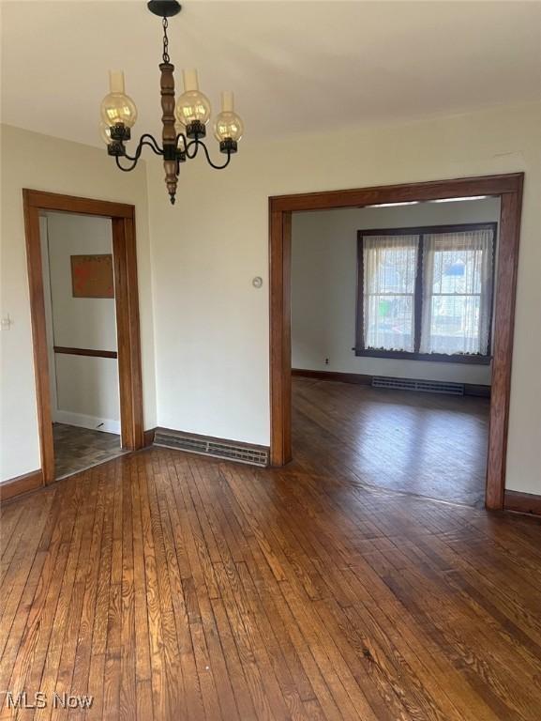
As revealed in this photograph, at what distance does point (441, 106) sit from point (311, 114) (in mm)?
813

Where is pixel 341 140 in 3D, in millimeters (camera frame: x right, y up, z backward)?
(527, 1625, -3639)

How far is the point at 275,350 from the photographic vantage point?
13.5 ft

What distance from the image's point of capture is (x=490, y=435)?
3.39 m

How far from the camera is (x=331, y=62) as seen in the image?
8.04ft

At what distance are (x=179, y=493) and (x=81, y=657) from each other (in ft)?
5.40

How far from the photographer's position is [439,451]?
457 cm

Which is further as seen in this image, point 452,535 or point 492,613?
point 452,535

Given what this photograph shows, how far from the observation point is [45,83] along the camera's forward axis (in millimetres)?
2697

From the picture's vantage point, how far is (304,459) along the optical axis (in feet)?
14.4

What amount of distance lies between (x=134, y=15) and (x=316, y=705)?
9.19 ft

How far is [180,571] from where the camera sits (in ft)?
8.86

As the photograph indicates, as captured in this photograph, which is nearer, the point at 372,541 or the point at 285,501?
the point at 372,541

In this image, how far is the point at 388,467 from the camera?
4.20 metres

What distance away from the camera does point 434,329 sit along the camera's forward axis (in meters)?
6.91

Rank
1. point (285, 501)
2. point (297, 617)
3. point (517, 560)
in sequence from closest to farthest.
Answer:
1. point (297, 617)
2. point (517, 560)
3. point (285, 501)

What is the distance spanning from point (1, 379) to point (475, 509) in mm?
3441

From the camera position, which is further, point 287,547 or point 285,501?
point 285,501

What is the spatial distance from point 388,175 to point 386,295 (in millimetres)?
3770

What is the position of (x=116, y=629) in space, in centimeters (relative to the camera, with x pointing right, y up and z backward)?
(-70, -123, -225)

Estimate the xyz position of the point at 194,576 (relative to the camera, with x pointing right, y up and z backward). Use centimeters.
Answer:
(-41, -116, -264)

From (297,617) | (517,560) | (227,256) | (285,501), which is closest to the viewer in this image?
(297,617)

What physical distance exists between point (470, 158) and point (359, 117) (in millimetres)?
776
